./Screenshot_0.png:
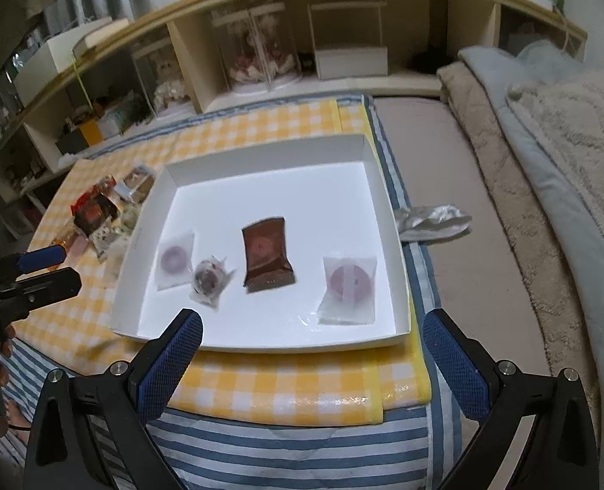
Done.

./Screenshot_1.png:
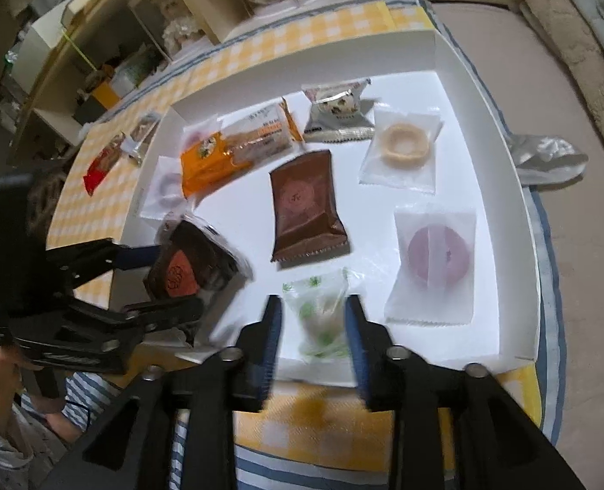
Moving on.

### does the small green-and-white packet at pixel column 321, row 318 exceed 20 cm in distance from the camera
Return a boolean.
false

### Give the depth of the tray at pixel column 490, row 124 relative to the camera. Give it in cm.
The tray at pixel column 490, row 124 sits about 12.5 cm away.

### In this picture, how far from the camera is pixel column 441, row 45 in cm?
It's about 16.1 cm away.

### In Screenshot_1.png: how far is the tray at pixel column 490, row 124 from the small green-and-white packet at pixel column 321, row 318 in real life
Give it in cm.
16.1 cm or so.

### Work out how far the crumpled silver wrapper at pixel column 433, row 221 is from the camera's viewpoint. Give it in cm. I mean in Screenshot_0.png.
The camera is 30.1 cm from the crumpled silver wrapper at pixel column 433, row 221.

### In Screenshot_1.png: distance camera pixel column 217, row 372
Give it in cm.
Depth: 6.9 cm.

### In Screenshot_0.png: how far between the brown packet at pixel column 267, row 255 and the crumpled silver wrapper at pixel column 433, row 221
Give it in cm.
Looks like 20.4 cm.

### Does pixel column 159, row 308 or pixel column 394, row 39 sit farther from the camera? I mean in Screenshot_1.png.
Farther: pixel column 394, row 39

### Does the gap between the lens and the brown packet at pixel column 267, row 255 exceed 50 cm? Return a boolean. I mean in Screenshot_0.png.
false

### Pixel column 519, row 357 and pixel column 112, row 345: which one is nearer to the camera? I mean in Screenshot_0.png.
Pixel column 519, row 357 is closer to the camera.

